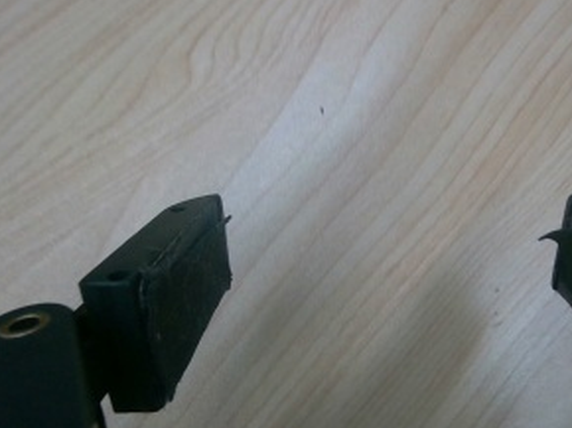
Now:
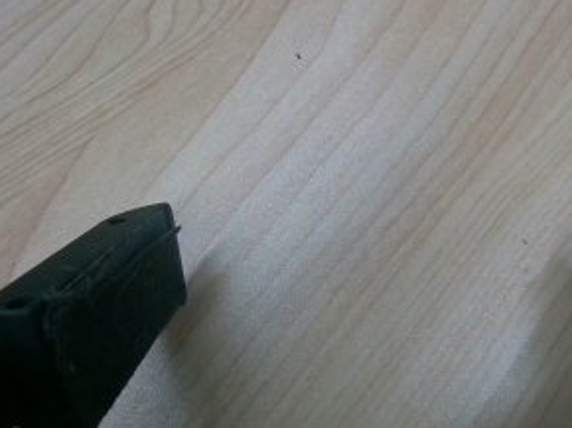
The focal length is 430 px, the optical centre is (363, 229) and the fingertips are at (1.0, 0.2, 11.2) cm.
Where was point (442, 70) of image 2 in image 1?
[444, 131]
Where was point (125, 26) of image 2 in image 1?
[169, 68]
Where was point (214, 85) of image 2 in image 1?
[247, 133]
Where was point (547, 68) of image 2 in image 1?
[531, 136]
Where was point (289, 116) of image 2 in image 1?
[312, 168]
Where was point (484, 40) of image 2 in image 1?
[481, 105]
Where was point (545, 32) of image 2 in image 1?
[533, 102]
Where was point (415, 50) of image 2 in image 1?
[422, 110]
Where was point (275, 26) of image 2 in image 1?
[301, 79]
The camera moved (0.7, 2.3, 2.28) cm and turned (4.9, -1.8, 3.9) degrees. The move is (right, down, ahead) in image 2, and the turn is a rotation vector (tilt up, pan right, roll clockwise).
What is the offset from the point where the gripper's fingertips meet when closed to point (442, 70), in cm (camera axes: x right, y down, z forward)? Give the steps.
Match in image 1: (444, 131)
Lens distortion: small
Without the rotation = (444, 131) rotated by (-4.9, 1.8, -3.9) degrees = (451, 163)
Disparity in y = 163 - 70 = 93 px
Pixels from centre = 163 - 229 = -66 px
Depth = (focal length * move down - pixels from centre * move ahead) / disparity = (430 * 2.3 - (-66) * 2.28) / 93 = (989 - (-150.48)) / 93 = 1139.48 / 93 = 12.3 cm
Right of the camera = (x - centre x) * depth / focal length = (442 - 363) * 12.3 / 430 = 2.3 cm
Down from the camera = (y - centre y) * depth / focal length = (70 - 229) * 12.3 / 430 = -4.5 cm
From the fingertips = (right, down, depth) - fingertips = (2.3, -4.5, 12.3) - (1.0, 0.2, 11.2) = (1.3, -4.7, 1.1) cm
Would the fingertips close on that exact spot? no
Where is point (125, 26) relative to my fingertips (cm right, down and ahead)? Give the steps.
Match in image 1: (169, 68)
Lens distortion: small
Without the rotation = (169, 68) rotated by (-4.9, 1.8, -3.9) degrees = (181, 123)
Disparity in y = 123 - 26 = 97 px
Pixels from centre = 123 - 229 = -106 px
Depth = (focal length * move down - pixels from centre * move ahead) / disparity = (430 * 2.3 - (-106) * 2.28) / 97 = (989 - (-241.68)) / 97 = 1230.68 / 97 = 12.7 cm
Right of the camera = (x - centre x) * depth / focal length = (125 - 363) * 12.7 / 430 = -7.0 cm
Down from the camera = (y - centre y) * depth / focal length = (26 - 229) * 12.7 / 430 = -6.0 cm
From the fingertips = (right, down, depth) - fingertips = (-7.0, -6.0, 12.7) - (1.0, 0.2, 11.2) = (-8.0, -6.2, 1.5) cm
Would the fingertips close on that exact spot? no
